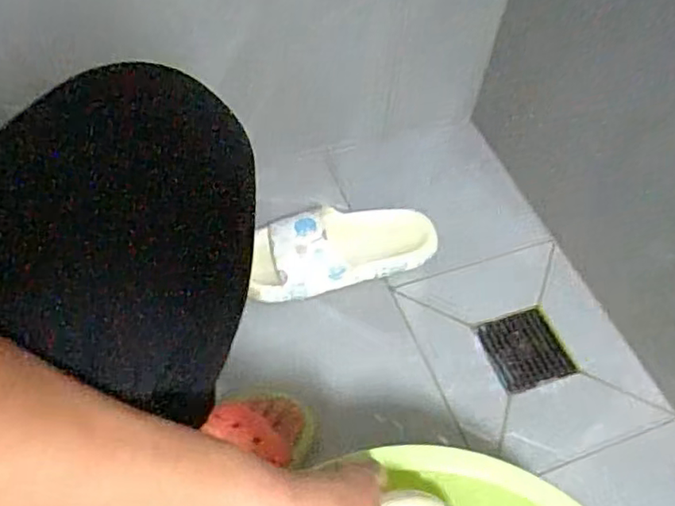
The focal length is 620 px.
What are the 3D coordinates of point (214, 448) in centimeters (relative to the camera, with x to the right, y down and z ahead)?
(-6.3, 10.1, 31.7)

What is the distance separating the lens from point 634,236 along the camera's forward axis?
83.1 centimetres

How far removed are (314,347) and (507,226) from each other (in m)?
0.34

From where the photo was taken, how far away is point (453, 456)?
1.641 feet

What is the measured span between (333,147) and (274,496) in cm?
65.2

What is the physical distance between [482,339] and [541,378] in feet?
0.28

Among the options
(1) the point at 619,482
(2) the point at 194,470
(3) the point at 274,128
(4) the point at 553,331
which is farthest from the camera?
(3) the point at 274,128

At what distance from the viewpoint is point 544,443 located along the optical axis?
69.2 centimetres

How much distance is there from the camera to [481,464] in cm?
49.7

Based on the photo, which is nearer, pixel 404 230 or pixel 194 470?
pixel 194 470

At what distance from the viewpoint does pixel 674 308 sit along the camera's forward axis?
0.78 meters

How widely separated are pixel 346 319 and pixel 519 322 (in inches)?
8.88

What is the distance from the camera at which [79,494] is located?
27.5 centimetres

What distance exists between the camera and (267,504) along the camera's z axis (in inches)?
12.61

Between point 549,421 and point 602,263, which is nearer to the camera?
point 549,421

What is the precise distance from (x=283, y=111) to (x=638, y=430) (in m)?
0.60

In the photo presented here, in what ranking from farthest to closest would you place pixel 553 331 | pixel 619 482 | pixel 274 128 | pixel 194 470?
1. pixel 274 128
2. pixel 553 331
3. pixel 619 482
4. pixel 194 470

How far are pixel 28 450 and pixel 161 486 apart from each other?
0.205ft

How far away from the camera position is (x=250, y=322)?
0.73 m

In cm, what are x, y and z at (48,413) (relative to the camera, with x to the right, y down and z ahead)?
(-12.8, 7.1, 27.3)

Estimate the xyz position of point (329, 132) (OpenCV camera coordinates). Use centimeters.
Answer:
(-1.1, -17.5, 89.1)

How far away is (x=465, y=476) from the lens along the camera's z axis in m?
0.49

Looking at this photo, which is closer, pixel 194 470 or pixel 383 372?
pixel 194 470
